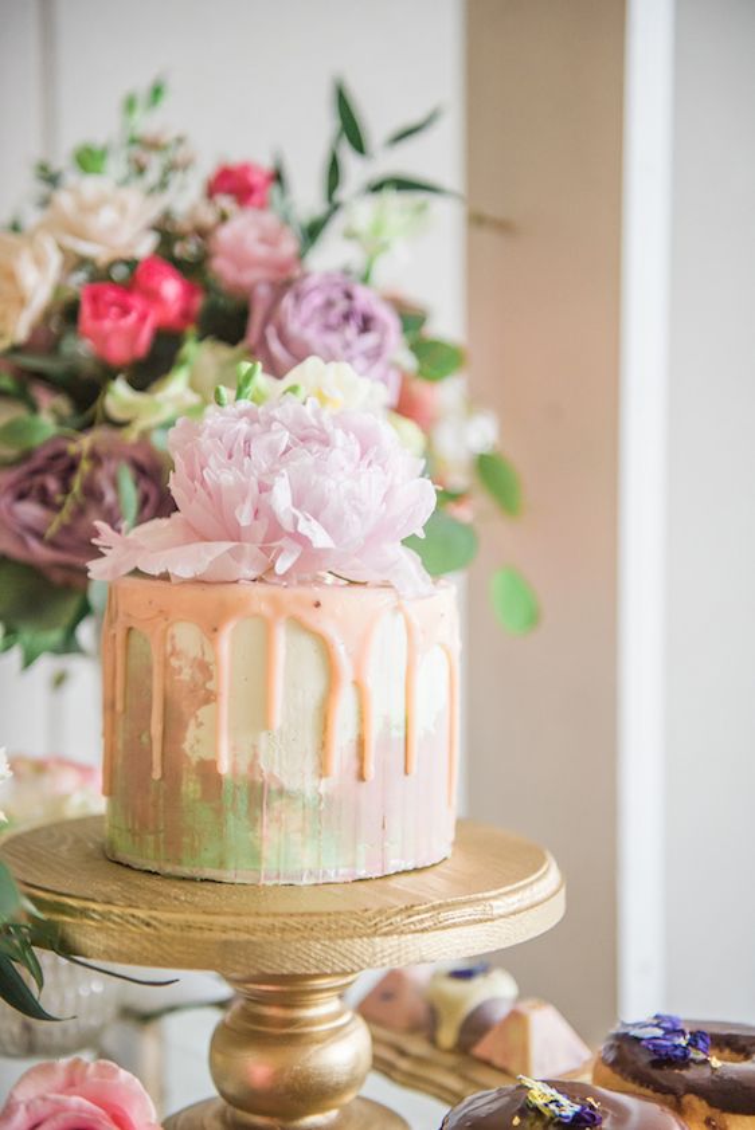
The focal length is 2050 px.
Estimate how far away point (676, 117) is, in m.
1.236
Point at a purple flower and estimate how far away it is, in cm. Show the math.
Position in the image: (325, 326)
Opposite edges: (250, 310), (401, 342)
Span in pixels = √((401 − 250)² + (342 − 310)²) = 154 px
Physical span ≈ 8.0 cm
Depth = focal length × physical span ÷ span in pixels = 2050 × 8.0 ÷ 154 = 106.5 cm
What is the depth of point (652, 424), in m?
1.204
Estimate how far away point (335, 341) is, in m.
1.054
